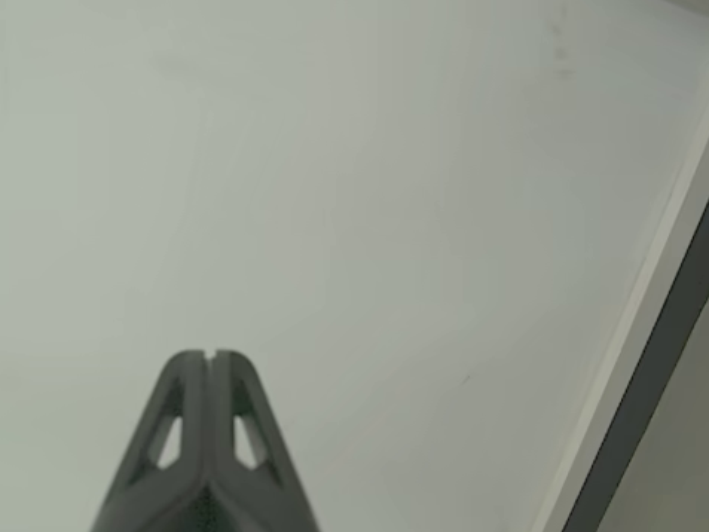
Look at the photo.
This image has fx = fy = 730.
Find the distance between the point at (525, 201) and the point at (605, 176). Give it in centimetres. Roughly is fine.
7
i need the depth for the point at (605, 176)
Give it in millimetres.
637
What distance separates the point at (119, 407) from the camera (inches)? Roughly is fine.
24
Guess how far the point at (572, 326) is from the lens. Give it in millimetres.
696
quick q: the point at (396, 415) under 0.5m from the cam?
No
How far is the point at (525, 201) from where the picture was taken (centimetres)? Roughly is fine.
63
